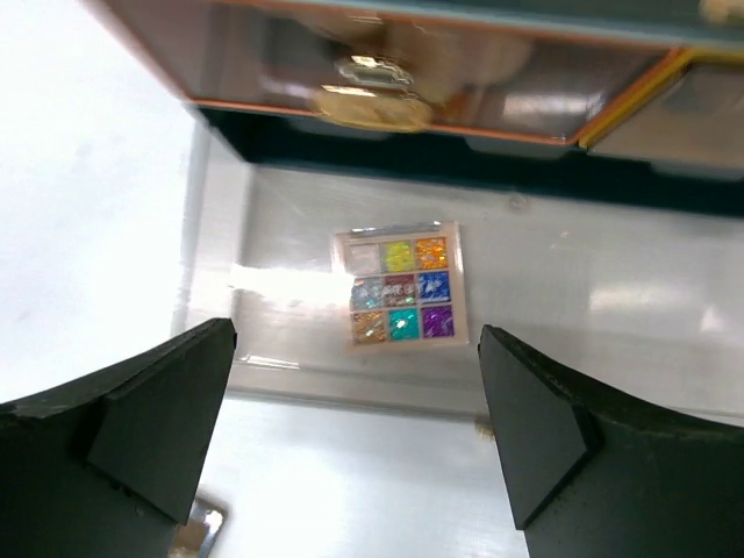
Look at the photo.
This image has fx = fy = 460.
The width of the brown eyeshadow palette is 7 cm.
